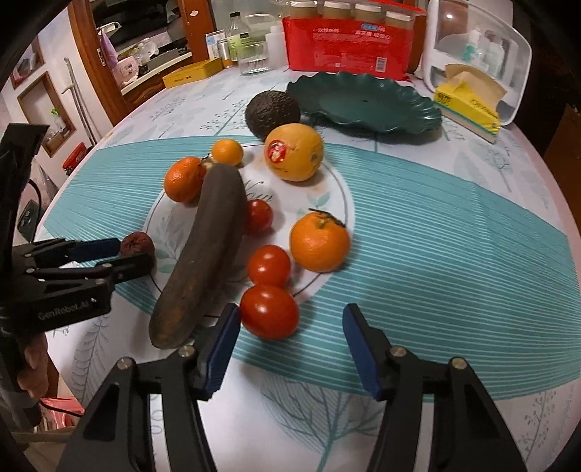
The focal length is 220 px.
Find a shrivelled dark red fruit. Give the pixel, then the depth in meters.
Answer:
(137, 245), 0.150 meters

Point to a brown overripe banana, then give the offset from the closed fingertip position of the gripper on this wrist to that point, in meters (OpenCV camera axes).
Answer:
(207, 247), offset (-0.051, -0.038, -0.003)

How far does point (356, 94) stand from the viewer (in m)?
0.292

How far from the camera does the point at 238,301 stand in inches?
5.86

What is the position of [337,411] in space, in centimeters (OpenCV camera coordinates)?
(2.8, 9.9, 10.7)

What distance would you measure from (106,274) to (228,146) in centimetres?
16.3

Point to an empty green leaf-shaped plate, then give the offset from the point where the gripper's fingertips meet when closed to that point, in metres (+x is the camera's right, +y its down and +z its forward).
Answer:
(367,104), offset (0.115, -0.259, 0.143)

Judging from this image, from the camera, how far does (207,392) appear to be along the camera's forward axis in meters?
0.060

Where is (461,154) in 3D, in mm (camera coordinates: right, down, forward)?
(234, -132, 218)

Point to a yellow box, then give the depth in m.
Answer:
[193,73], 0.454 m

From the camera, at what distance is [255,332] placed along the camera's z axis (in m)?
0.121

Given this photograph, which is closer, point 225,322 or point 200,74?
point 225,322

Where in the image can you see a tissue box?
(468, 104)

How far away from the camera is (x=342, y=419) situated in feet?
0.342

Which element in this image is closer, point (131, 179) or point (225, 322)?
point (225, 322)

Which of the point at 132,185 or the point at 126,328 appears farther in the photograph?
the point at 132,185

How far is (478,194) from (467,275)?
0.116m

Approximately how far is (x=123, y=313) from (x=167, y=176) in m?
0.130

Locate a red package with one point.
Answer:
[349,40]

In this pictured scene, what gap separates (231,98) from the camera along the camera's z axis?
0.335 meters

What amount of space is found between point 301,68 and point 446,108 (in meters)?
0.336

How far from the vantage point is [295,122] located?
211mm

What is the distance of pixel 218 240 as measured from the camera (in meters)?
0.129
